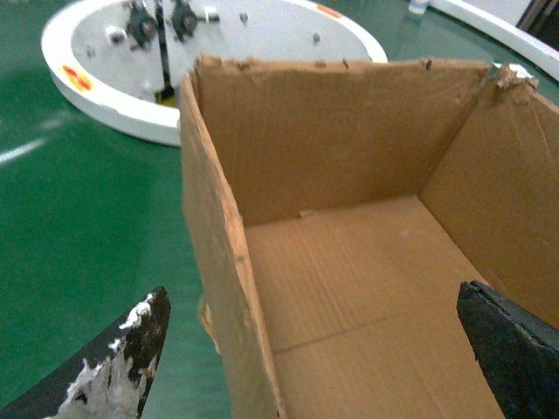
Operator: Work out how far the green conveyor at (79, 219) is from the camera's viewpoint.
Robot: Roughly 15.4 inches from the viewpoint.
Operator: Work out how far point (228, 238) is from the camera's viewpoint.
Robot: Roughly 6.2 inches from the viewpoint.
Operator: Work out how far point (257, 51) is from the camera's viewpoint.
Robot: Roughly 35.5 inches from the viewpoint.
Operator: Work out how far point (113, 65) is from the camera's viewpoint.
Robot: Roughly 28.8 inches from the viewpoint.
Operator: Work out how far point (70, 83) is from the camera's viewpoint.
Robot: Roughly 19.1 inches from the viewpoint.
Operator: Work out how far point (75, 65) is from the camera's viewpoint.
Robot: Roughly 20.2 inches from the viewpoint.
